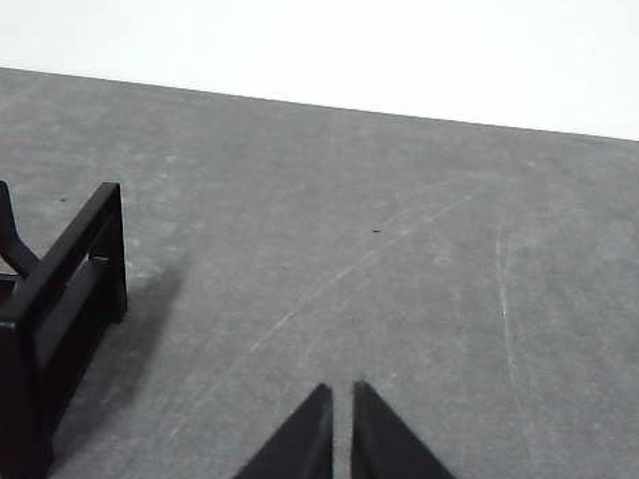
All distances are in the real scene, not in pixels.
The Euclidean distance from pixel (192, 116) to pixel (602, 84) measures 46 cm.
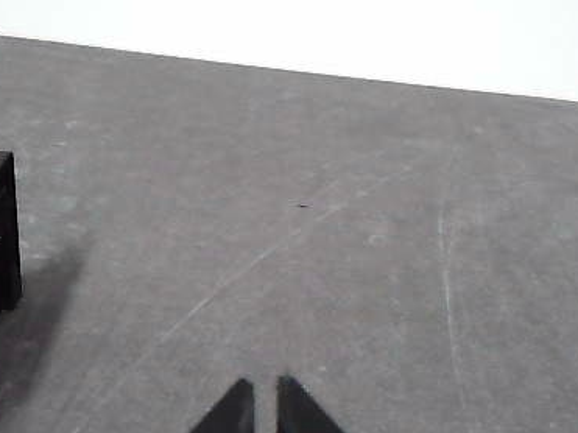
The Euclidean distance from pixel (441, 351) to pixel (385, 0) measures 44 cm.
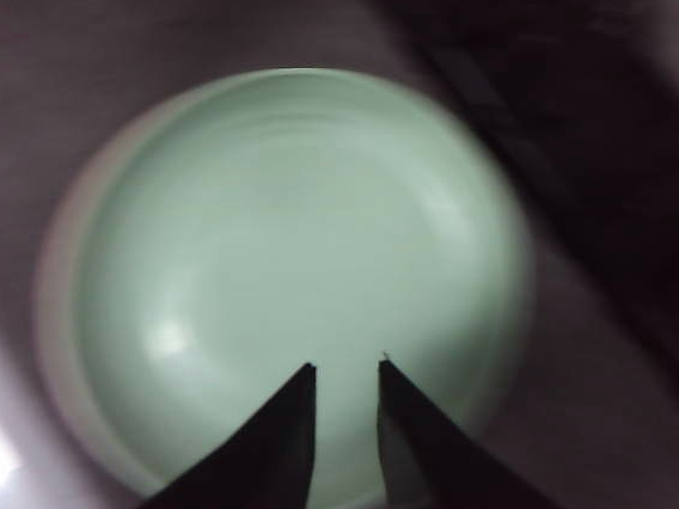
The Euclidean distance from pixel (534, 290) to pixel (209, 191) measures 18 cm.
